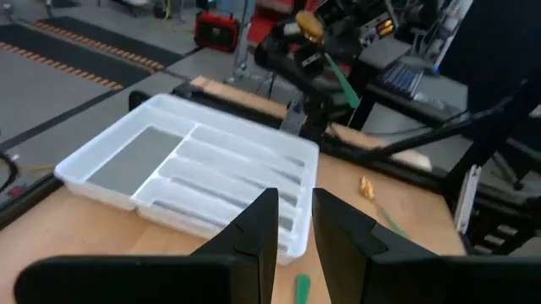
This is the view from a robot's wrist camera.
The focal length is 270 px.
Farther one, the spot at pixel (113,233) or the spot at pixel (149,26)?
The more distant is the spot at pixel (149,26).

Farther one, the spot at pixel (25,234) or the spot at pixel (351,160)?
The more distant is the spot at pixel (351,160).

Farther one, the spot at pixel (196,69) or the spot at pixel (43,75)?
The more distant is the spot at pixel (196,69).

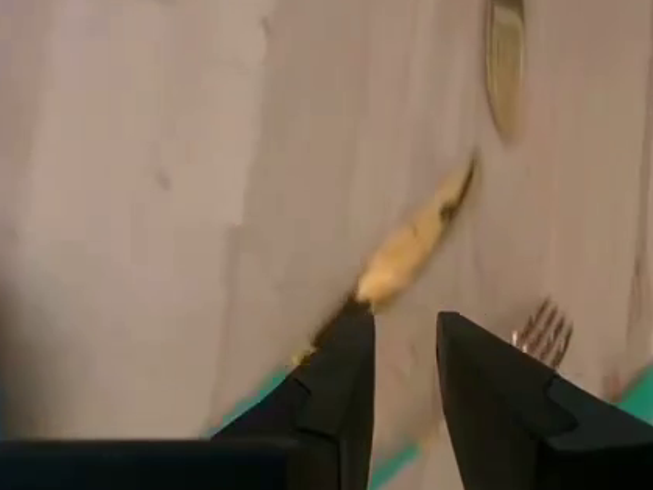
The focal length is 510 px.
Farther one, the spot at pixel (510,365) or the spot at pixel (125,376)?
The more distant is the spot at pixel (125,376).

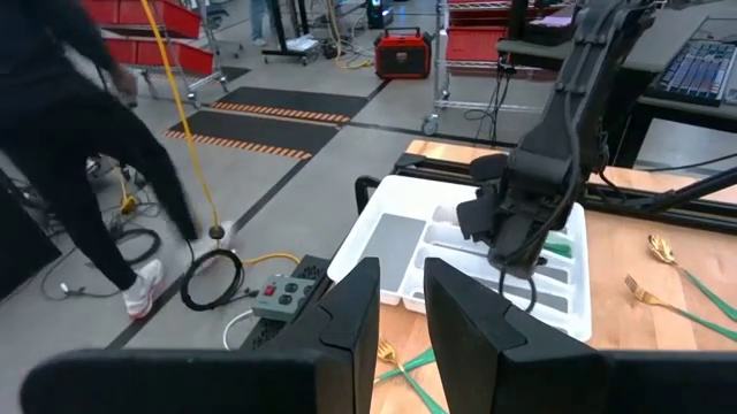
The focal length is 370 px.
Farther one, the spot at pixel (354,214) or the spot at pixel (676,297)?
The more distant is the spot at pixel (354,214).

